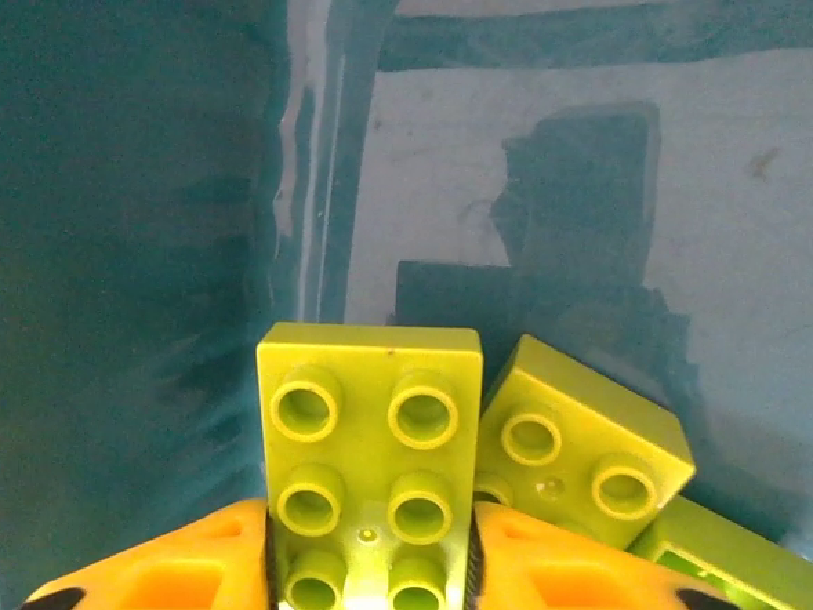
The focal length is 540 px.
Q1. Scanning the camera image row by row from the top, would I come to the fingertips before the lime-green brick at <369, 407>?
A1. no

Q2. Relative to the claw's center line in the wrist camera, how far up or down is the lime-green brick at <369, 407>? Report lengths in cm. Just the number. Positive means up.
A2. +2.8

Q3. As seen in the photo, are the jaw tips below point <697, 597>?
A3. no

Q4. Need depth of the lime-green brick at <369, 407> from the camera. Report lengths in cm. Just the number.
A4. 7.7

